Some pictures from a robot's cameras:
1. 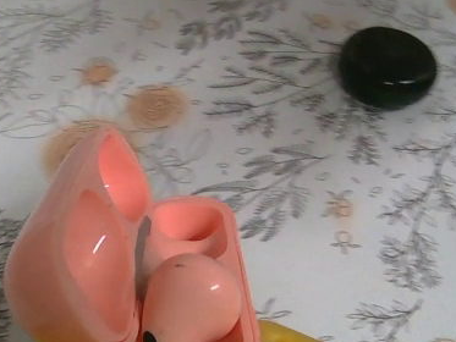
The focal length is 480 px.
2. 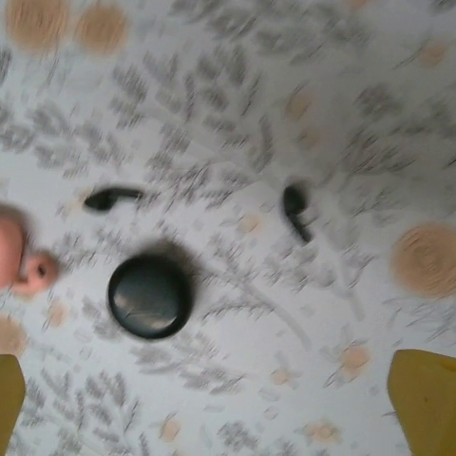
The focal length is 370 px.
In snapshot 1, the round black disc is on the right.
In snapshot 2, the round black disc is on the left.
